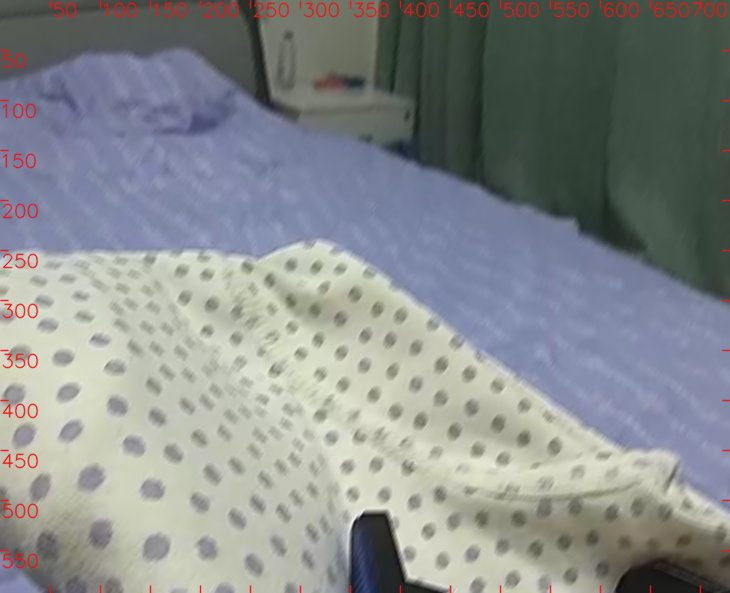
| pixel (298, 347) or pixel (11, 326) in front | Pixel (11, 326). |
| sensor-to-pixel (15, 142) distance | 115.3 cm. |
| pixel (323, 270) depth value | 19.7 cm. |
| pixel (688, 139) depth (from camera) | 150.2 cm. |
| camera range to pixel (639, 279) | 90.2 cm. |
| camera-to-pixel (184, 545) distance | 8.1 cm. |
